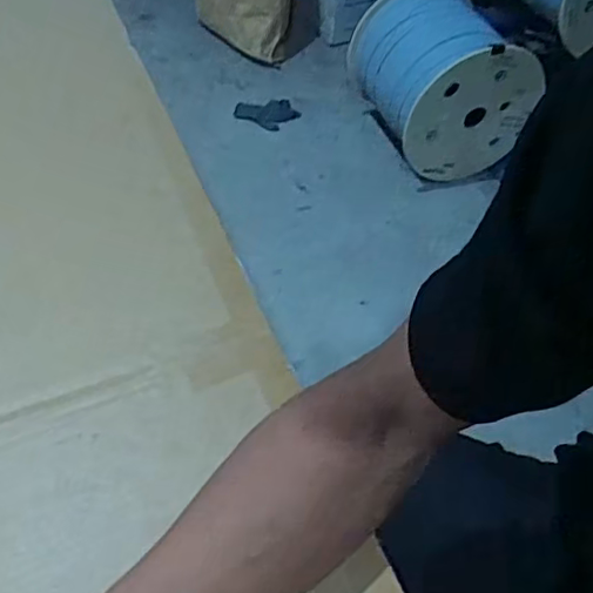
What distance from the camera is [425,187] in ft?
5.515

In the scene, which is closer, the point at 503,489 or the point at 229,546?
the point at 229,546

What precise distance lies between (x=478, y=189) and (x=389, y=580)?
1.327m

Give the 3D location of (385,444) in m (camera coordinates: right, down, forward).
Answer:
(0.050, 0.082, 0.402)

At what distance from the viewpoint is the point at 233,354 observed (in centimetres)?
51.9

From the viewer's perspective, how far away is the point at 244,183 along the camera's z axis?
5.563 feet

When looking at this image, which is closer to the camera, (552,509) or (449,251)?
(552,509)

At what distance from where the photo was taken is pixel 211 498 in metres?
0.372

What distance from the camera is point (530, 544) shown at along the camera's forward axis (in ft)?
1.754

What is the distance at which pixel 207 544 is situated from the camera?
356 mm

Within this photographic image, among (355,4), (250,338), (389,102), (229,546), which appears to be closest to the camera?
(229,546)

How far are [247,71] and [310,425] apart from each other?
1.741 meters

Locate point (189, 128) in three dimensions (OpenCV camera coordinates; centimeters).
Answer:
(-25.7, -40.4, 172.3)

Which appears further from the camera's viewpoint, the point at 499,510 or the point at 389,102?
the point at 389,102

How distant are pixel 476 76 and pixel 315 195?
44.1cm

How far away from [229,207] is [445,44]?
1.990 ft

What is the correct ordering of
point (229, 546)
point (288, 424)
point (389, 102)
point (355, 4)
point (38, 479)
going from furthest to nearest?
point (355, 4)
point (389, 102)
point (38, 479)
point (288, 424)
point (229, 546)

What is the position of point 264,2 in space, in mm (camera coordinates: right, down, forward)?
(-88, -814, 1979)

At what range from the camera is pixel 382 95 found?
5.759 ft

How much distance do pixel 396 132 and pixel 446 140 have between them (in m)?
0.127

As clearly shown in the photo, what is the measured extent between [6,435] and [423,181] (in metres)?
1.358

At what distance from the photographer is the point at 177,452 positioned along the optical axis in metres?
0.477

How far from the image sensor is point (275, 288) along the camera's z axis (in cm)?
154.8
